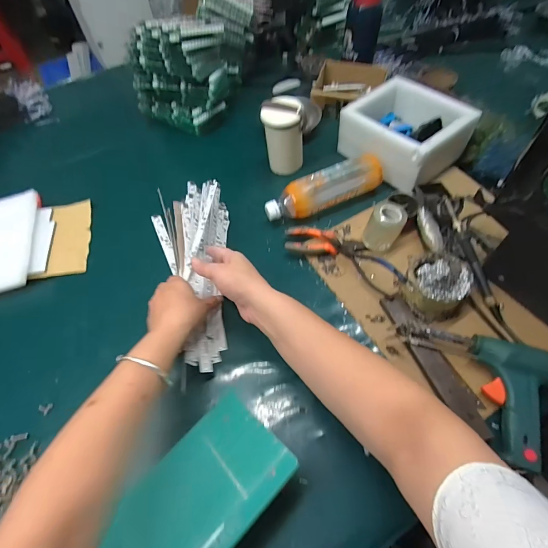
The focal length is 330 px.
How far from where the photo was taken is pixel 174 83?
69.4cm

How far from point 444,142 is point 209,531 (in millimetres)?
621

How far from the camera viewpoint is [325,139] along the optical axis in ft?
2.35

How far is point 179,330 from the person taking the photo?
39.2cm

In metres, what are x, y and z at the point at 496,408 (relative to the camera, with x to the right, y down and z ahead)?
(0.271, 0.164, 0.400)

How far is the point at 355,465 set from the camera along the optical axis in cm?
39.5

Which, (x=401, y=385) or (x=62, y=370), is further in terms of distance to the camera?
(x=62, y=370)

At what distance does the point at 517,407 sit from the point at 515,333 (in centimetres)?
12.5

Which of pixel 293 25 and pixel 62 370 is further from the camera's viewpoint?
pixel 293 25

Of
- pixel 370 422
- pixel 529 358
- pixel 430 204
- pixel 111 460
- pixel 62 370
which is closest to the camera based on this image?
pixel 111 460

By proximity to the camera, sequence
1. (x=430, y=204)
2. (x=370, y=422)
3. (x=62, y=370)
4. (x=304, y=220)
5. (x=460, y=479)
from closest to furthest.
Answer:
1. (x=460, y=479)
2. (x=370, y=422)
3. (x=62, y=370)
4. (x=430, y=204)
5. (x=304, y=220)

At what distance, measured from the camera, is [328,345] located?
353 millimetres

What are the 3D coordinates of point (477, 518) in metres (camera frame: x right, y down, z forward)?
(0.134, 0.161, 0.216)

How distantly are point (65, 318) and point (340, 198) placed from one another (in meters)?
0.51

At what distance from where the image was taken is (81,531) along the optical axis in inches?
9.75

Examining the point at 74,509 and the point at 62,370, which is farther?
the point at 62,370

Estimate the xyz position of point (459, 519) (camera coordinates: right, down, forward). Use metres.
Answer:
(0.127, 0.168, 0.225)

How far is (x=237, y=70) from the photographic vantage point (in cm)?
79.9

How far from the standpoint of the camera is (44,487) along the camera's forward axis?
25.0 centimetres

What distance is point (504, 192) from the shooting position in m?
0.40

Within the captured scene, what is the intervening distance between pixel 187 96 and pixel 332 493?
2.501 feet

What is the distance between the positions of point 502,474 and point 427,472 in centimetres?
5.9

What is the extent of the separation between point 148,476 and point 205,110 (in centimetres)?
68.8
